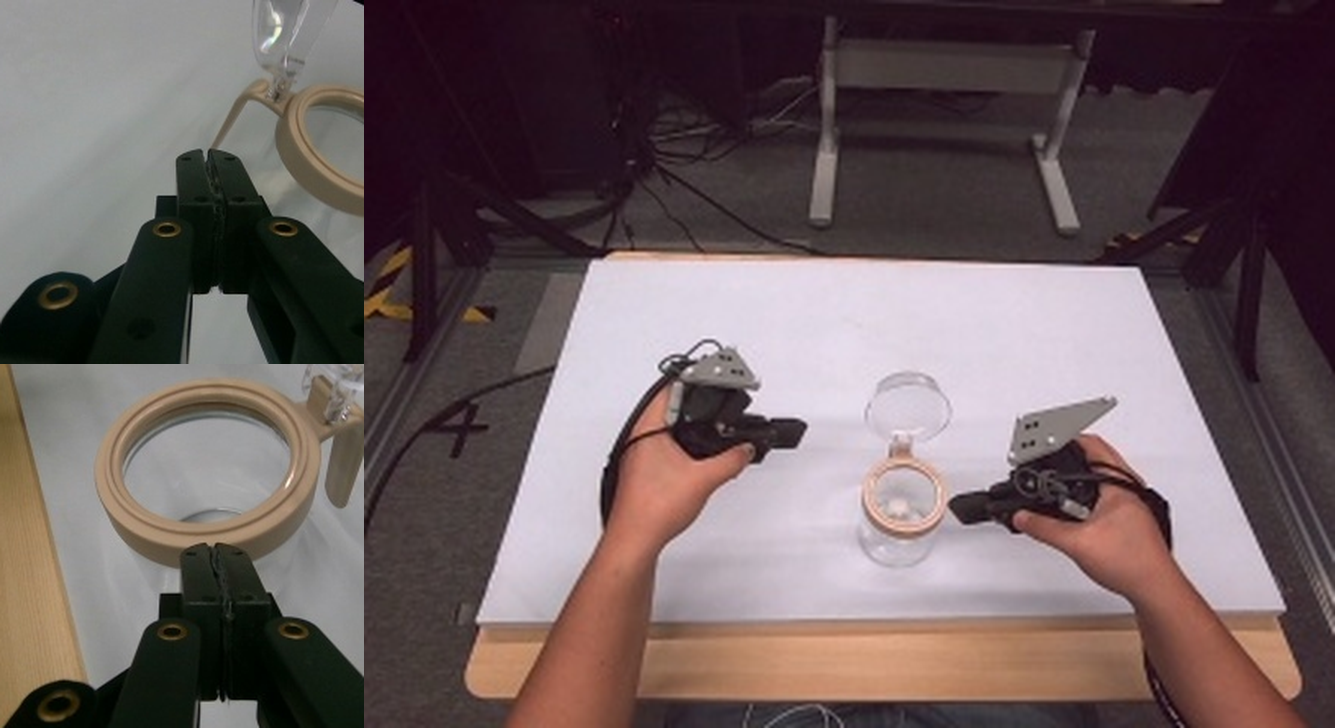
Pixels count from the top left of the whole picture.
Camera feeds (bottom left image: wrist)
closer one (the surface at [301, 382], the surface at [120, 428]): The surface at [120, 428].
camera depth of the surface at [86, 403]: 11.4 in.
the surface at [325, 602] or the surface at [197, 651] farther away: The surface at [325, 602].
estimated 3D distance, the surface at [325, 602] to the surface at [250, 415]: 4.1 in.
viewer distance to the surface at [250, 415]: 5.6 in.
